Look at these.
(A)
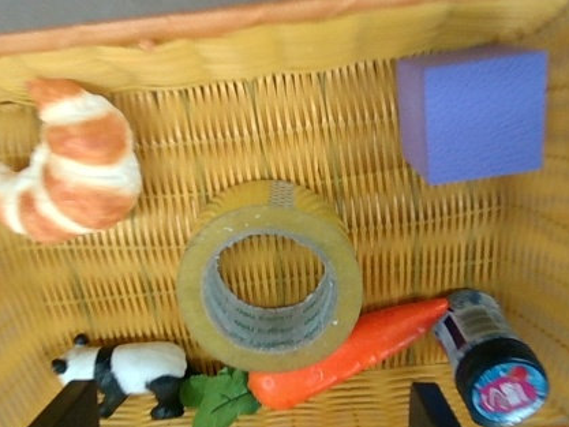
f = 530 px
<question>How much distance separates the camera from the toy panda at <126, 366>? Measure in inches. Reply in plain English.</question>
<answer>It's about 13.8 inches away.</answer>
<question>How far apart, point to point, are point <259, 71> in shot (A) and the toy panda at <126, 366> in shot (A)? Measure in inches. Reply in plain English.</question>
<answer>8.2 inches or so.</answer>
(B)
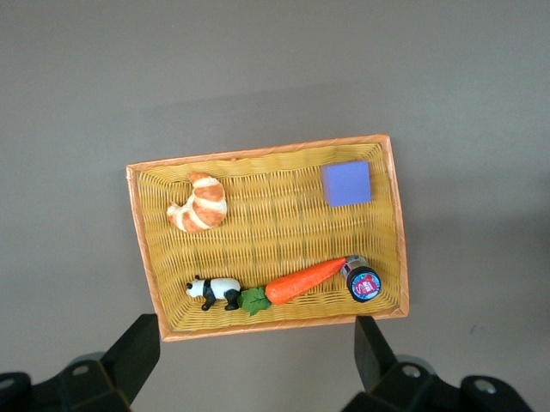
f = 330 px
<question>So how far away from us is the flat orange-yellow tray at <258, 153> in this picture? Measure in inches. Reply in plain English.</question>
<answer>Close to 19.3 inches.</answer>
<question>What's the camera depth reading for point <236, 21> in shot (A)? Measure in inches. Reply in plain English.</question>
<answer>Somewhere near 10.1 inches.</answer>
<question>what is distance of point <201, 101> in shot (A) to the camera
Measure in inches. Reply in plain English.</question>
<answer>Its depth is about 12.8 inches.</answer>
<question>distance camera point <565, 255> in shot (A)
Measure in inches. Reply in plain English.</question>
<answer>12.3 inches, roughly.</answer>
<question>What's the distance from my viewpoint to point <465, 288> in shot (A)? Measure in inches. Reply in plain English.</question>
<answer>14.3 inches from the camera.</answer>
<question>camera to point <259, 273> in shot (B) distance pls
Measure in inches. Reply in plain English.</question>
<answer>Roughly 22.5 inches from the viewpoint.</answer>
